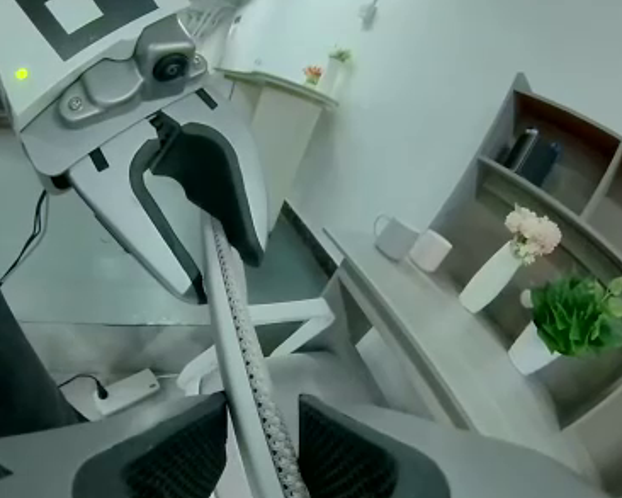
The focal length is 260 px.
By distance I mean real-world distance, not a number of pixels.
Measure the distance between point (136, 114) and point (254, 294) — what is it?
921 mm

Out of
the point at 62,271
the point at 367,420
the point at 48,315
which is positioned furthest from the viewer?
the point at 62,271

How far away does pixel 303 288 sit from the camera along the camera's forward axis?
115.3cm

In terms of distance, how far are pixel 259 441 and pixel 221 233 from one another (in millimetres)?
120

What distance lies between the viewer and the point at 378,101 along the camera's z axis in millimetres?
1149

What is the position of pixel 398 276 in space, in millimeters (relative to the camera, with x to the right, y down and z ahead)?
(208, 62, 602)

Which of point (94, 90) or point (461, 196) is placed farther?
point (461, 196)

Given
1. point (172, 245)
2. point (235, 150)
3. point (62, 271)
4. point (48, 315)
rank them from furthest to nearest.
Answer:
point (62, 271) > point (48, 315) > point (235, 150) > point (172, 245)

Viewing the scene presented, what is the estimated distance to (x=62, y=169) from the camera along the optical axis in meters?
0.09

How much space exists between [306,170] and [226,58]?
3.68 metres

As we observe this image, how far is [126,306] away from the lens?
67.5 centimetres

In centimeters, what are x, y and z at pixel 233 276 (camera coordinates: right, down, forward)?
(-4.3, 1.5, 13.9)

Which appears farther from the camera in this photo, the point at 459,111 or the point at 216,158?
the point at 459,111

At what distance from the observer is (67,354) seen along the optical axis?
0.56 metres

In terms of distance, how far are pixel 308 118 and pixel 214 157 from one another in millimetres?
1135

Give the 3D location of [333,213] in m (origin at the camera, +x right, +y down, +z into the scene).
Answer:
(0.121, -0.187, 1.354)

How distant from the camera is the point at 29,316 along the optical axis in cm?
46.9

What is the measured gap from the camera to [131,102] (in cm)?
10.8

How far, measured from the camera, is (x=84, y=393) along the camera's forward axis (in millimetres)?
567

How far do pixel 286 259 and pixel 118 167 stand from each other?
1191 mm

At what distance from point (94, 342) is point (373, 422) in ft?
2.92

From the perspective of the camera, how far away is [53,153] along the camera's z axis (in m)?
0.09
